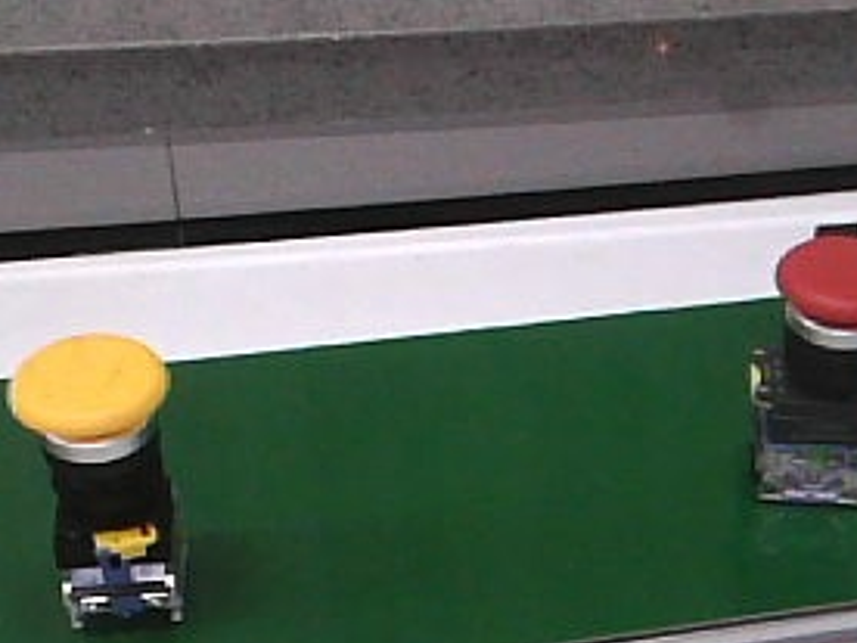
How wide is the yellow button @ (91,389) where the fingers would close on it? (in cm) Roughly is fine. Maybe 4 centimeters.
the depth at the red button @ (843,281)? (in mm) 422 millimeters or so.
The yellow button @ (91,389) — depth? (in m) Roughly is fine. It's 0.38 meters away.
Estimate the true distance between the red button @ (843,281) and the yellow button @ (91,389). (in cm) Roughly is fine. Just about 20 centimeters.
